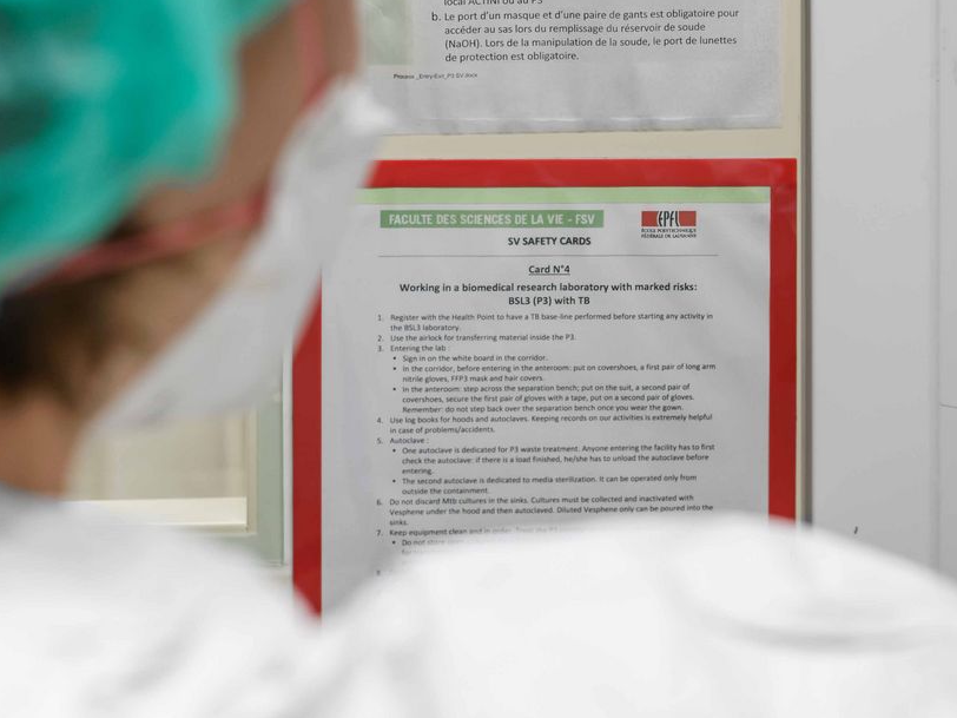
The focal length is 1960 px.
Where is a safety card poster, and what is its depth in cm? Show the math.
Location: (545, 357)
Opposite edges: (297, 447), (792, 264)
Apparent size = sqrt((792 - 297)^2 + (447 - 264)^2) = 528 px
Physical size ≈ 26.6 cm
Depth = focal length * physical size / apparent size = 1960 * 26.6 / 528 = 98.7 cm
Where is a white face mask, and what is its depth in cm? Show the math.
Location: (265, 274)
Opposite edges: (156, 425), (373, 98)
Apparent size = sqrt((373 - 156)^2 + (425 - 98)^2) = 392 px
Physical size ≈ 11.7 cm
Depth = focal length * physical size / apparent size = 1960 * 11.7 / 392 = 58.5 cm
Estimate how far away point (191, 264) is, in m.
0.56
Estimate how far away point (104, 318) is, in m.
0.55
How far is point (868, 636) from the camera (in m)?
0.55
